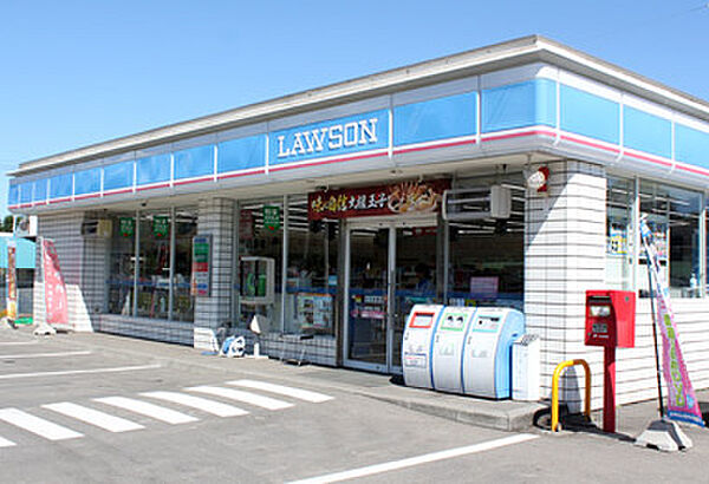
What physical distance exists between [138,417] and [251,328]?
4939mm

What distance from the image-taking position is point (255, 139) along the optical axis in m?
12.6

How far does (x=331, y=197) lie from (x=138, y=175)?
5.21m

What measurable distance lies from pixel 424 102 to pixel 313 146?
228cm

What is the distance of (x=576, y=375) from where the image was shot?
9242 mm

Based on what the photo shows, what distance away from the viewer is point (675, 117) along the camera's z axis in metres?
10.9

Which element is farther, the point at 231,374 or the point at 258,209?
the point at 258,209

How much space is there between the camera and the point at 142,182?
606 inches

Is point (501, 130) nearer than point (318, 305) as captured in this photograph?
Yes

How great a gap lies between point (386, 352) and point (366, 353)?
52cm

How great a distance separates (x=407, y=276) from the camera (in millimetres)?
11805

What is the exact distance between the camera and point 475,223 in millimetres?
10734

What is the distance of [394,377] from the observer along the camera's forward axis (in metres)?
11.5

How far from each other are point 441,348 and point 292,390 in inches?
91.4

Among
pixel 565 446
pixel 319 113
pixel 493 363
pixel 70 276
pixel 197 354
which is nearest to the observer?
pixel 565 446

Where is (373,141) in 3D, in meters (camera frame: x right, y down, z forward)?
(0.29, -1.49, 10.57)

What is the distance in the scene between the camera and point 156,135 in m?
15.2

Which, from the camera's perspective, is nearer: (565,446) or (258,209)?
(565,446)

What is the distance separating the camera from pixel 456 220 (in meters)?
10.6

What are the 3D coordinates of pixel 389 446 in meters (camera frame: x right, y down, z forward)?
(0.37, 2.19, 7.64)

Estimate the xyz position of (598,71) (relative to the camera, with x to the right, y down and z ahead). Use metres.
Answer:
(3.18, -2.22, 9.34)

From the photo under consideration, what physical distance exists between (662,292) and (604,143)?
98.1 inches

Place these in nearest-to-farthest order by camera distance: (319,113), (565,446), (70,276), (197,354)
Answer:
(565,446) < (319,113) < (197,354) < (70,276)
